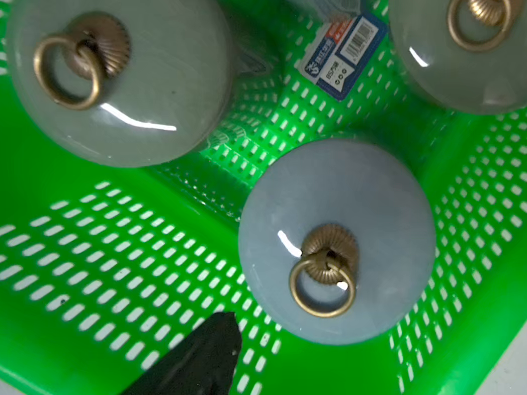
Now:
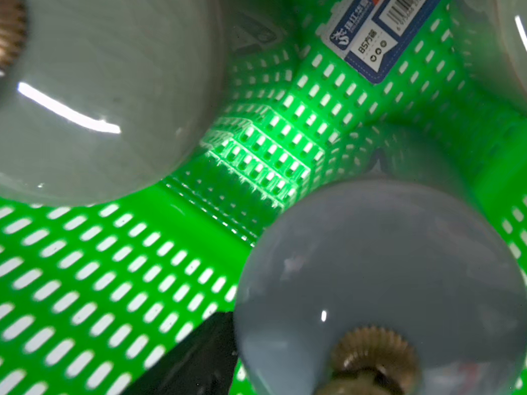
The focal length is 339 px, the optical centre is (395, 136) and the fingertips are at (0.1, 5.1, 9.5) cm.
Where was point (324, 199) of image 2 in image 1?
[300, 153]
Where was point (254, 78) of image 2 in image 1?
[248, 95]
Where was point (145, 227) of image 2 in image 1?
[162, 221]
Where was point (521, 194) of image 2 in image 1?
[454, 175]
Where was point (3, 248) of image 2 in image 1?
[64, 227]
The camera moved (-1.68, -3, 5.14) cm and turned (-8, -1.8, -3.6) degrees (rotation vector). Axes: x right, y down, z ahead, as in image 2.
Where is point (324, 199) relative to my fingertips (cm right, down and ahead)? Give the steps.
Match in image 1: (300, 153)
Lens distortion: small
With the camera's turn undone = (300, 153) rotated by (8, 1.8, 3.6) degrees = (312, 100)
Shift in y = 100 - 199 = -99 px
Pixels from centre = 100 - 136 = -36 px
Depth = (focal length × move down - pixels from centre × move ahead) / shift = (339 × (-3) - (-36) × 5.14) / (-99) = (-1017 - (-185.04)) / (-99) = -831.96 / (-99) = 8.4 cm
Right of the camera = (x - centre x) × depth / focal length = (324 - 395) × 8.4 / 339 = -1.8 cm
Down from the camera = (y - centre y) × depth / focal length = (199 - 136) × 8.4 / 339 = 1.6 cm
Offset = (right, down, depth) - fingertips = (-1.8, 1.6, 8.4) - (0.1, 5.1, 9.5) = (-1.9, -3.5, -1.1) cm
Between the fingers? no
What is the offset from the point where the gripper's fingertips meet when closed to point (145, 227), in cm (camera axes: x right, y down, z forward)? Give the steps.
Match in image 1: (162, 221)
Lens distortion: small
With the camera's turn undone = (162, 221) rotated by (8, 1.8, 3.6) degrees = (179, 157)
Shift in y = 157 - 227 = -70 px
Pixels from centre = 157 - 136 = 21 px
Depth = (focal length × move down - pixels from centre × move ahead) / shift = (339 × (-3) - 21 × 5.14) / (-70) = (-1017 - 107.94) / (-70) = -1124.94 / (-70) = 16.1 cm
Right of the camera ≈ -11.9 cm
Down from the camera ≈ 4.0 cm
Offset = (right, down, depth) - fingertips = (-11.9, 4.0, 16.1) - (0.1, 5.1, 9.5) = (-12.0, -1.1, 6.6) cm
Between the fingers? no
